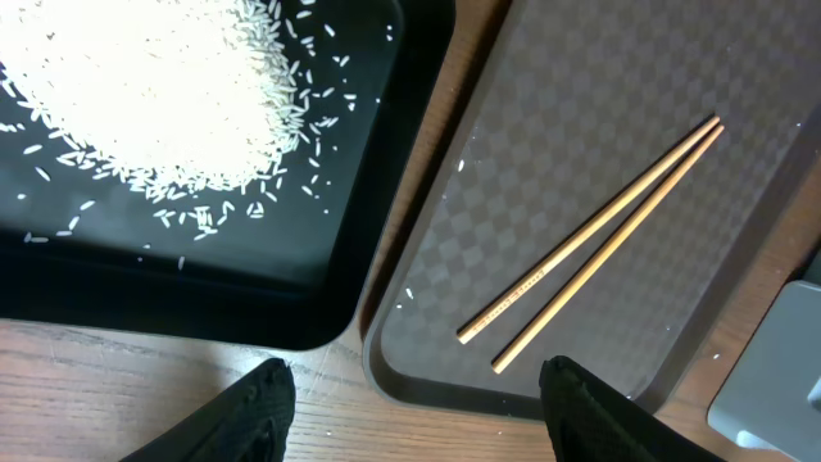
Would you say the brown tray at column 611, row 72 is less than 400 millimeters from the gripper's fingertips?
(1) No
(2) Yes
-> (2)
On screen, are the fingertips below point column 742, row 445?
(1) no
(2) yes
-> (1)
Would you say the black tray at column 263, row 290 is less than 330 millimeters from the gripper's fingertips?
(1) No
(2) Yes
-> (2)
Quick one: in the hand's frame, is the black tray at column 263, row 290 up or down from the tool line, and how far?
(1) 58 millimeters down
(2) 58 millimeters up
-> (1)
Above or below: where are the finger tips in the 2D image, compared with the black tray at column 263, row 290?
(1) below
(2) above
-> (1)
